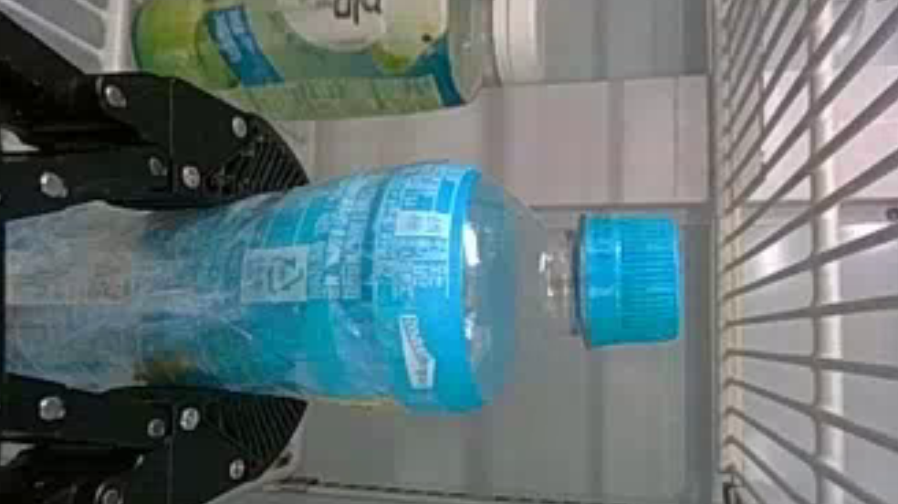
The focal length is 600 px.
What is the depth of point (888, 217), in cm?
36.6
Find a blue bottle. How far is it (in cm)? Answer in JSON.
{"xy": [354, 288], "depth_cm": 12.5}
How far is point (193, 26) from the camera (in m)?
0.250
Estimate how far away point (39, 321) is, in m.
0.153
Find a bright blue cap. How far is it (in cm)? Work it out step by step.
Position in the image: (631, 258)
Edges: (631, 220), (631, 343)
Size in pixels = 343 - 220 = 123 px
True size: about 3.0 cm
Distance = focal length * true size / size in pixels = 600 * 3.0 / 123 = 14.6 cm
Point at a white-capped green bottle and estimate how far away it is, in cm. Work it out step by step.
Position in the image: (362, 47)
Edges: (145, 68), (540, 30)
Size in pixels = sqrt((540 - 145)^2 + (68 - 30)^2) = 397 px
True size: about 17.2 cm
Distance = focal length * true size / size in pixels = 600 * 17.2 / 397 = 26.0 cm
